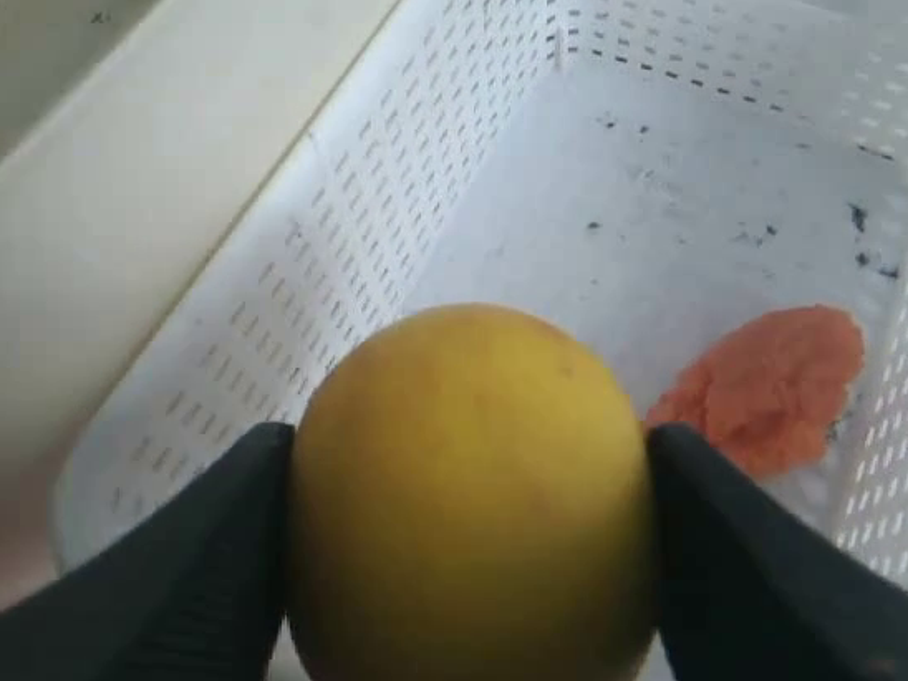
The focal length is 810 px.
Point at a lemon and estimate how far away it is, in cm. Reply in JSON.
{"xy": [471, 439], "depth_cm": 9.2}
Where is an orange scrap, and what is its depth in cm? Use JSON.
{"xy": [761, 390], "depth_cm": 19.1}
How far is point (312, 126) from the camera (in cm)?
16.6
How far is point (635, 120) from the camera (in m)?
0.268
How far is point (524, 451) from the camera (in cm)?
9.2
